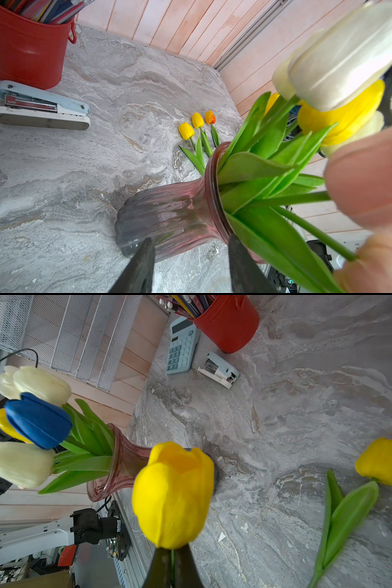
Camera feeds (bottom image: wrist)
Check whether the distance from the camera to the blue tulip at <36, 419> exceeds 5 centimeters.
Yep.
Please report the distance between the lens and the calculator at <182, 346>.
Approximately 49.0 centimeters.
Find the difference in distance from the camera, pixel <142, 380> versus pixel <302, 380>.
Approximately 46.1 centimeters.
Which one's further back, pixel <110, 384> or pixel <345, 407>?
Pixel <110, 384>.
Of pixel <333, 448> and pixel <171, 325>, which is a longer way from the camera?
Pixel <171, 325>.
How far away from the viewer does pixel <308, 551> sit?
Approximately 23.0 centimeters.
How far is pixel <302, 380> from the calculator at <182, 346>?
Approximately 34.8 centimeters.
